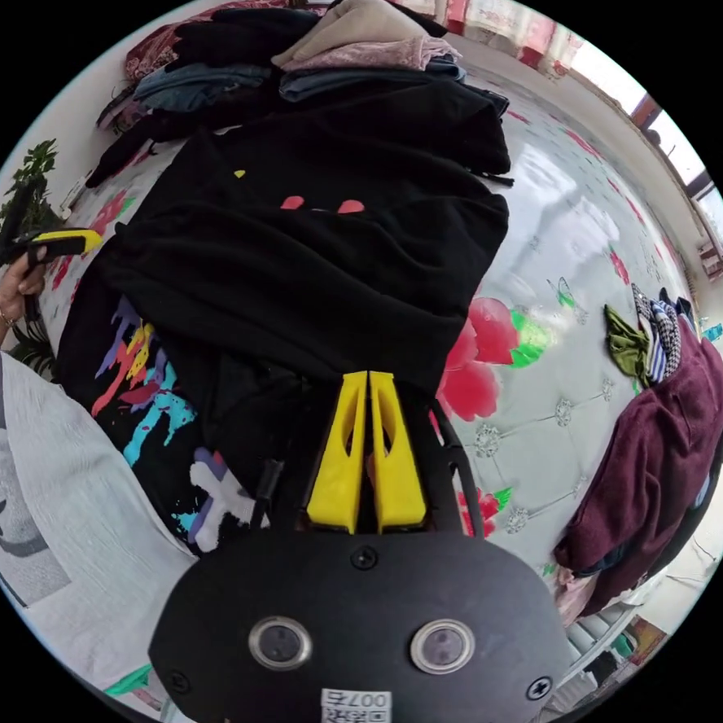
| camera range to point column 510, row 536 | 0.206 m |
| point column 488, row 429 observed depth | 0.230 m |
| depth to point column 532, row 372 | 0.245 m |
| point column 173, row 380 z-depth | 0.216 m |
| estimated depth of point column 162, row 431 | 0.202 m |
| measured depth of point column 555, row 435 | 0.231 m |
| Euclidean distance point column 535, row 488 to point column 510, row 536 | 0.071 m |
